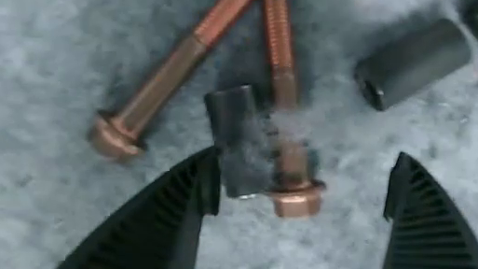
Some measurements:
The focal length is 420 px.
Imagine someone sliding the bolt over to the loose sleeve at (412, 63). Right or left, in the image? right
the spot where the short dark sleeve at (237, 138) is: what camera-relative move (left/right, up/down, forward/back) gets the loose sleeve at (412, 63) there? Use cm. left 5.7; down 2.4; back 0.2
So the gripper opens to 4 centimetres. Is the loose sleeve at (412, 63) narrow enough for it? True or false? true
From the bolt, is the short dark sleeve at (237, 138) down or up in the frame? down
